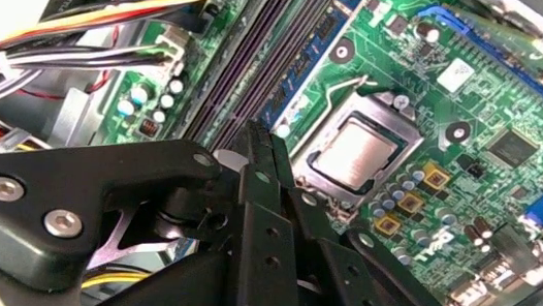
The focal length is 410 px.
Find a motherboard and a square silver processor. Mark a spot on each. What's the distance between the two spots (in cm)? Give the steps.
Motherboard: at (396, 54), depth ≈ 18.5 cm
Square silver processor: at (359, 152), depth ≈ 20.5 cm
Offset across the image ≈ 4.5 cm
Depth offset = 20.5 - 18.5 = 2.0 cm
Straight-line distance = sqrt(offset across the image^2 + depth offset^2) = sqrt(4.5^2 + 2.0^2) = 4.9 cm
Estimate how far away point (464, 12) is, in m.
0.14
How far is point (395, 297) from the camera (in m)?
0.11
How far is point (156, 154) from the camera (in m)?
0.11
